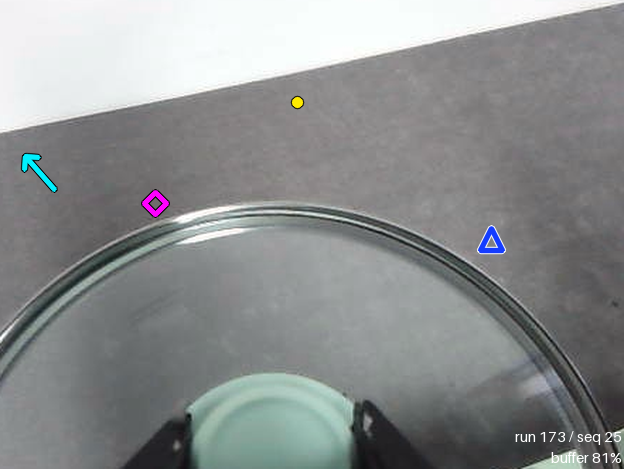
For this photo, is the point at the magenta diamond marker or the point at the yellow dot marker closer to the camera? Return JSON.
{"value": "point at the magenta diamond marker"}
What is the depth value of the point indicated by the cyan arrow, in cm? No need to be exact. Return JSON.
{"value_cm": 50}
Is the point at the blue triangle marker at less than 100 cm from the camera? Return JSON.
{"value": true}
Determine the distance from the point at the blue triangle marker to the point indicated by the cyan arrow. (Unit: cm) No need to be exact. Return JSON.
{"value_cm": 37}
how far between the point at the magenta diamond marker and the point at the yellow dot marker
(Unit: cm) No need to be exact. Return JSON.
{"value_cm": 16}
